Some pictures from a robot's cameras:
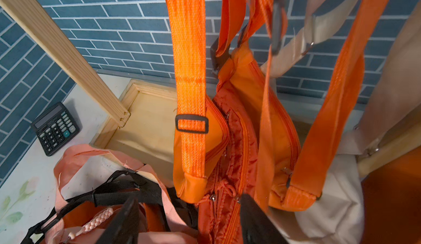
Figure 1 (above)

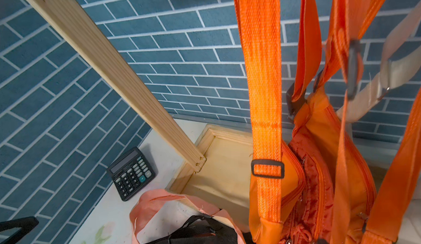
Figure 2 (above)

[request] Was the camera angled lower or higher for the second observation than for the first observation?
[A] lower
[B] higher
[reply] [B] higher
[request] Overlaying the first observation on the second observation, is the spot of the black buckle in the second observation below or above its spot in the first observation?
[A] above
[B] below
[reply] [B] below
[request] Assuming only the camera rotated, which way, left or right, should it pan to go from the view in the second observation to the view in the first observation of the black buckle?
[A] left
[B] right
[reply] [B] right
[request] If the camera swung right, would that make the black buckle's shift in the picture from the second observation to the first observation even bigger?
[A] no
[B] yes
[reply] [B] yes
